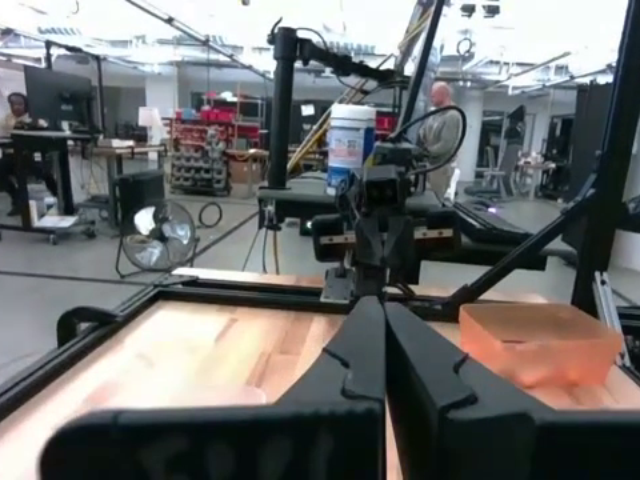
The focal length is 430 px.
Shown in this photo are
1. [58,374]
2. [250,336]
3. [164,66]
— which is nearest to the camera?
[58,374]

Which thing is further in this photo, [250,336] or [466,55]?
[466,55]

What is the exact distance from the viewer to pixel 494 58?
14.025 ft

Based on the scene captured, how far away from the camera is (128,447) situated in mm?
37

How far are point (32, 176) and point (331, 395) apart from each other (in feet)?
15.456

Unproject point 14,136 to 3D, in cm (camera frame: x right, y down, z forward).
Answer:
(-258.0, -87.4, 380.4)

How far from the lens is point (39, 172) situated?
3.991 m

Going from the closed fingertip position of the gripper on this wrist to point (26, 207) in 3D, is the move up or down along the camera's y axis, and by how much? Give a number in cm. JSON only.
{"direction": "up", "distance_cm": 30.6}

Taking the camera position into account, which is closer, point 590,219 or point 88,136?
point 590,219

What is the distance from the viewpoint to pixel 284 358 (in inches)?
23.23

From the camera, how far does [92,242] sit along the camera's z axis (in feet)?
12.719

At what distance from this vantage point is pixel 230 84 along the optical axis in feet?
15.862

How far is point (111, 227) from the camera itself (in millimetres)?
4334

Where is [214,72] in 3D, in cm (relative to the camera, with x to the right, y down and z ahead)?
(-114.8, -183.2, 481.2)

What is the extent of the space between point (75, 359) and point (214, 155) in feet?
14.539

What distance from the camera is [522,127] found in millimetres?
4260

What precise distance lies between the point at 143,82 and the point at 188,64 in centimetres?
55.9

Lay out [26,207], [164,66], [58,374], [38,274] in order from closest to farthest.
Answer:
[58,374], [38,274], [26,207], [164,66]

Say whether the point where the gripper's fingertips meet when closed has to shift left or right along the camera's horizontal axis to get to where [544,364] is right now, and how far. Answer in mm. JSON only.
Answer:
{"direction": "right", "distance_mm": 265}

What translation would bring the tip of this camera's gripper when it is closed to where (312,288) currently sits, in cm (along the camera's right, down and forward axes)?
(-2.9, 7.1, 69.9)

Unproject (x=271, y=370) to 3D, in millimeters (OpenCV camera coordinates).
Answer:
(-61, 167, 559)

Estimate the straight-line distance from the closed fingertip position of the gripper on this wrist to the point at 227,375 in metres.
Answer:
0.481

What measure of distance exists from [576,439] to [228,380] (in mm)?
538

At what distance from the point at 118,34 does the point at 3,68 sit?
1.175 m

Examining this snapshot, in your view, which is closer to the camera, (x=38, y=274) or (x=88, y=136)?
(x=38, y=274)

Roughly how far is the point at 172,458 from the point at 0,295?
11.024ft

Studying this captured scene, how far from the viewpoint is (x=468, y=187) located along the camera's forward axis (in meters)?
4.336
